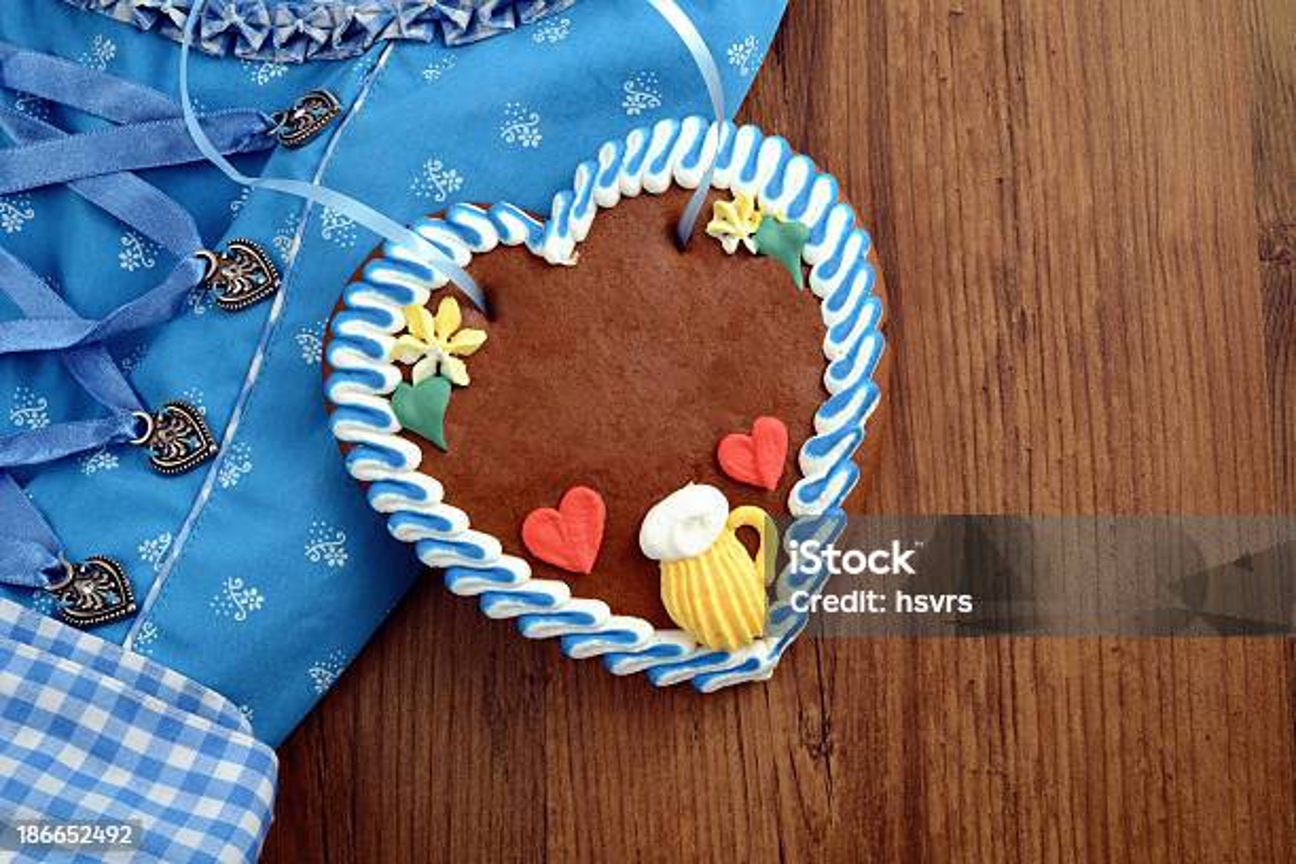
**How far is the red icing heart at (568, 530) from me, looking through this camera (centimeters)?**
approx. 57.8 cm

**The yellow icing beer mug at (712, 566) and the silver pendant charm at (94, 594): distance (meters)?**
approx. 0.176 m

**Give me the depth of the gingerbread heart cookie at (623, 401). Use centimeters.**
approx. 58.6 cm

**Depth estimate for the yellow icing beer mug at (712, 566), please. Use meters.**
approx. 0.575 m

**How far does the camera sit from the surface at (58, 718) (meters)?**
approx. 0.591 m

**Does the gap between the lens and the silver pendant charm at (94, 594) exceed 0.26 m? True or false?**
true

